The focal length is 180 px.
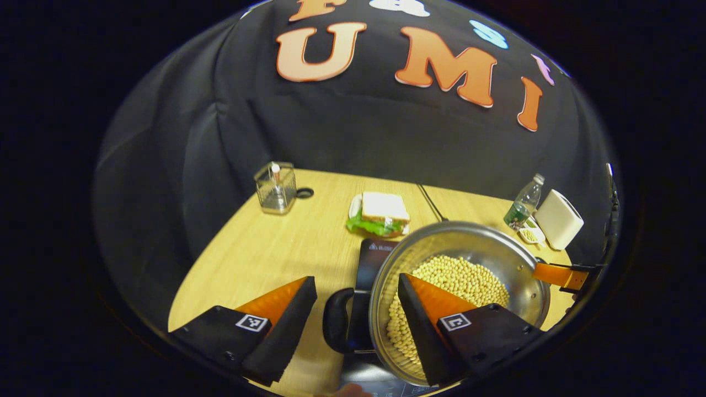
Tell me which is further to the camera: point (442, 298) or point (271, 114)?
point (271, 114)

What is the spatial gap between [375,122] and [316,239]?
35.0cm

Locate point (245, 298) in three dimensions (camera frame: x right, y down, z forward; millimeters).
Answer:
(-158, 163, 189)

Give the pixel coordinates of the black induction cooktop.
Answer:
(378,253)

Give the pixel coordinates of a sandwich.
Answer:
[380, 212]

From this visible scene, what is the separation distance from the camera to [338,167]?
1.784ft

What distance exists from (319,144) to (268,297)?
1.591 feet

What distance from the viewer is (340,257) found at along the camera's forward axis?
0.285 m

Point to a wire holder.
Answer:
(276,187)

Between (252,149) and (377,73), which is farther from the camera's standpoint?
(252,149)

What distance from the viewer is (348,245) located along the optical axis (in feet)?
1.008

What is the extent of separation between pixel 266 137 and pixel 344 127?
26.4 centimetres

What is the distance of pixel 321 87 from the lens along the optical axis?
0.361m

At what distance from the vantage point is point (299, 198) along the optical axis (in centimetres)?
41.3

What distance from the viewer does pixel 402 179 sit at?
53.1 cm

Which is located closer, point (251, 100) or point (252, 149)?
point (251, 100)

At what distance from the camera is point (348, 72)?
317 millimetres

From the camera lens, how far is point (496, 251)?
19.2cm

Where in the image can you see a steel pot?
(469, 242)

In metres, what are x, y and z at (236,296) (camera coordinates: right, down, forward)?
(-0.174, 0.164, 0.186)

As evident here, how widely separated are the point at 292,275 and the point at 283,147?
0.445 meters
